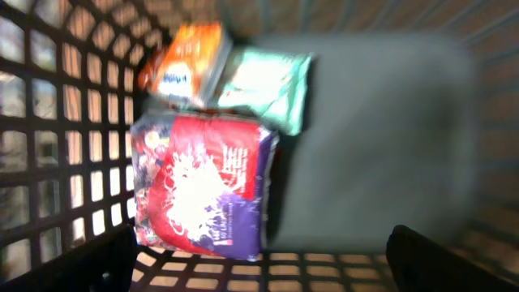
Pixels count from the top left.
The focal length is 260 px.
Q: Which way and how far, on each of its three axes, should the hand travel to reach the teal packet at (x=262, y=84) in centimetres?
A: right 0.2 centimetres, up 1.2 centimetres and forward 19.4 centimetres
